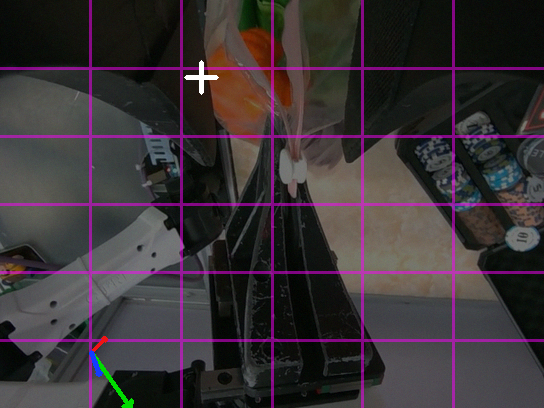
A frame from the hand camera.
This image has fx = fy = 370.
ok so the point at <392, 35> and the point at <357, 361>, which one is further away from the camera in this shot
The point at <357, 361> is further away.

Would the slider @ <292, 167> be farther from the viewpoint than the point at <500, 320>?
no

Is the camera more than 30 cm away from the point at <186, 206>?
yes

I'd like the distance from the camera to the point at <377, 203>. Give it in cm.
That's 56.3 cm.

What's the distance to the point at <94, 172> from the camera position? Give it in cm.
61.2 cm, roughly.

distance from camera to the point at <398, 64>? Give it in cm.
The depth is 7.7 cm.

